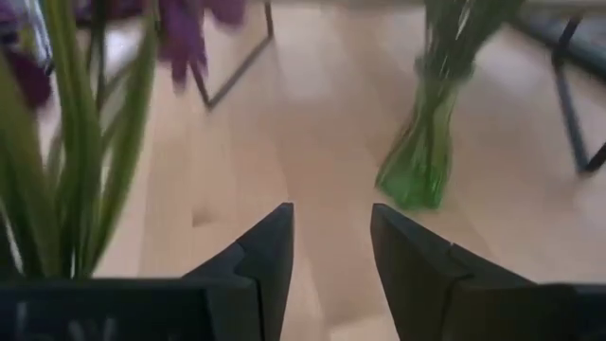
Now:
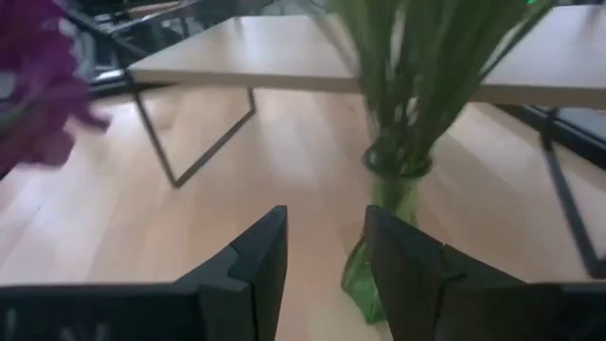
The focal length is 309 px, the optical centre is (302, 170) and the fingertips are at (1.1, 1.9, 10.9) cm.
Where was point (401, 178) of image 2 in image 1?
[444, 82]
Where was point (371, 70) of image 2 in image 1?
out of view
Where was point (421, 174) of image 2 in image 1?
[465, 77]
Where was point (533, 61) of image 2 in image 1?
out of view
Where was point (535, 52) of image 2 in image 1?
out of view
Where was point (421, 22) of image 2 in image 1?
out of view
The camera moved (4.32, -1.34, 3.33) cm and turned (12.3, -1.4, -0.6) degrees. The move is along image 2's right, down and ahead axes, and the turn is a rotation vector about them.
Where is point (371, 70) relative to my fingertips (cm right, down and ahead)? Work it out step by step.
Same point in image 1: out of view, so can't triangulate
Depth ≈ 14.2 cm
Right of the camera = (x - centre x) × depth / focal length = (371 - 302) × 14.2 / 309 = 3.2 cm
Down from the camera = (y - centre y) × depth / focal length = (70 - 170) × 14.2 / 309 = -4.6 cm
From the fingertips = (right, down, depth) - fingertips = (3.2, -4.6, 14.2) - (1.1, 1.9, 10.9) = (2.1, -6.5, 3.3) cm
Between the fingers? no
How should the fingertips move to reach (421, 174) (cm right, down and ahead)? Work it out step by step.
Same point in image 1: (465, 77)
Lens distortion: small
With the camera's turn undone = (465, 77) rotated by (-12.3, 1.4, 0.6) degrees = (469, 147)
Disparity in x = 469 - 421 = 48 px
Pixels from centre = 469 - 302 = 167 px
Depth = (focal length × move right - pixels from centre × move ahead) / disparity = (309 × 4.32 - 167 × 3.33) / 48 = (1334.88 - 556.11) / 48 = 778.77 / 48 = 16.2 cm
Right of the camera = (x - centre x) × depth / focal length = (421 - 302) × 16.2 / 309 = 6.2 cm
Down from the camera = (y - centre y) × depth / focal length = (174 - 170) × 16.2 / 309 = 0.2 cm
From the fingertips = (right, down, depth) - fingertips = (6.2, 0.2, 16.2) - (1.1, 1.9, 10.9) = (5.1, -1.7, 5.3) cm
Between the fingers? no
